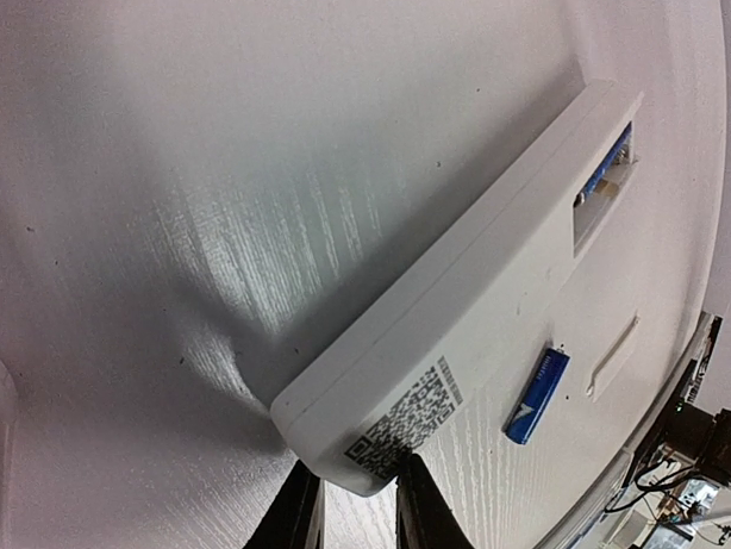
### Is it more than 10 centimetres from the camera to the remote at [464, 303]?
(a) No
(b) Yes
a

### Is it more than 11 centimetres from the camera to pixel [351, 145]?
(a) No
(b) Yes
a

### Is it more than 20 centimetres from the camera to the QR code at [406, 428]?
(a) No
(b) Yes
a

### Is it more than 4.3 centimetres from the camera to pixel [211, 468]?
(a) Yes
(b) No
a

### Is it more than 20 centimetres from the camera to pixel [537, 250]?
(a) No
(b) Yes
a

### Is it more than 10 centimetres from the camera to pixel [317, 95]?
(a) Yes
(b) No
b

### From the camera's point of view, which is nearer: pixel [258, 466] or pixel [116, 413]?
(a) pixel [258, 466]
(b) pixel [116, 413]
b

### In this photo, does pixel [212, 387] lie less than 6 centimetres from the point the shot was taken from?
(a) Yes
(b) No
b

